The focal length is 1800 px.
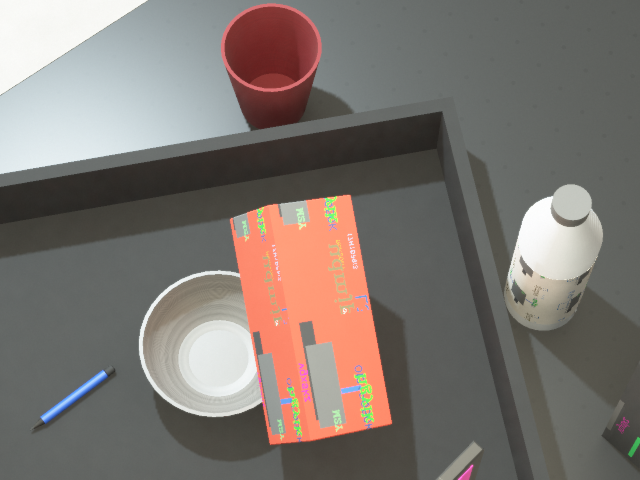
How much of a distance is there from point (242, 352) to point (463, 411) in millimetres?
191

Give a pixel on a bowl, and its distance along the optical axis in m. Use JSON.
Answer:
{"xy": [201, 346], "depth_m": 1.512}

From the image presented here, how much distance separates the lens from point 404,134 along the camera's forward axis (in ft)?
5.09

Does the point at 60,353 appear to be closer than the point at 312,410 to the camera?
No

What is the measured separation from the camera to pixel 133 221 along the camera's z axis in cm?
156.2

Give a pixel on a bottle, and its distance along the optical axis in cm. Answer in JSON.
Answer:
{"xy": [553, 259], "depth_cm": 139.9}

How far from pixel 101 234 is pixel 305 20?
255 millimetres

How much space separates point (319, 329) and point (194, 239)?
0.20 m

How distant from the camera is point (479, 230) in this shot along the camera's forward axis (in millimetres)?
1482

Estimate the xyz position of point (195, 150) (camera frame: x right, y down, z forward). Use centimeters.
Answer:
(-10.5, -7.5, 150.9)

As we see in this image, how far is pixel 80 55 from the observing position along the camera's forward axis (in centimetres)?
163.0

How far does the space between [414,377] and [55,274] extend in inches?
12.60

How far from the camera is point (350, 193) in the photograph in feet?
5.16

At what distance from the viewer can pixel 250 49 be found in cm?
157.8

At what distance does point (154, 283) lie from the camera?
60.58 inches

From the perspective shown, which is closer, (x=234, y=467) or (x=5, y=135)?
(x=234, y=467)

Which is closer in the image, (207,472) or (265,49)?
(207,472)

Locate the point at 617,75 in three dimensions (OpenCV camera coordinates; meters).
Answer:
(0.269, -0.149, 1.625)

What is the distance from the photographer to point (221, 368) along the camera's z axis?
59.23 inches
